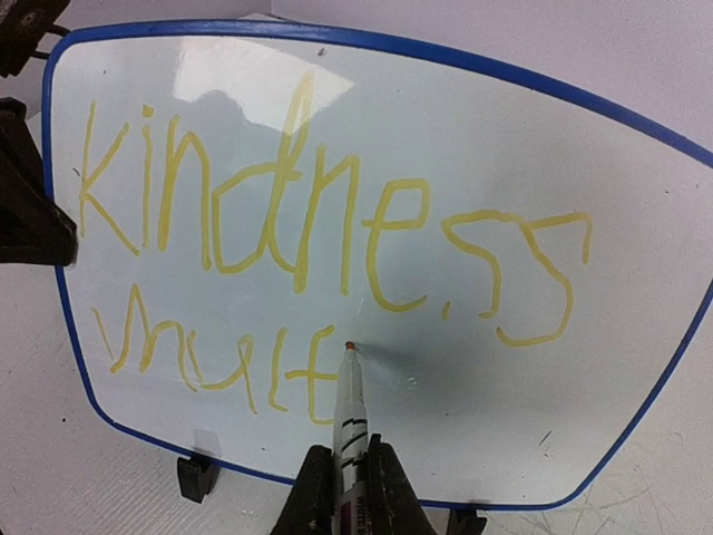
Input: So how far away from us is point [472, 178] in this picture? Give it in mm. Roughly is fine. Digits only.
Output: 111
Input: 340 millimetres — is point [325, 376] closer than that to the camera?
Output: yes
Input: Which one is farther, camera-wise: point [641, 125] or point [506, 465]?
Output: point [506, 465]
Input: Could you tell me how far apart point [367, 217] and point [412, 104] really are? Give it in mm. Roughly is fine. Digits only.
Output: 38
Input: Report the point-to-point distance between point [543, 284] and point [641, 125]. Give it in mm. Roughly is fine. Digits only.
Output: 66
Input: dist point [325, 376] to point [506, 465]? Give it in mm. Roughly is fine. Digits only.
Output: 105
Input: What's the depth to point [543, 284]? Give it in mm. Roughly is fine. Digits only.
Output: 123
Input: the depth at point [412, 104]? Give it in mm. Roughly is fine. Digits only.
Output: 104
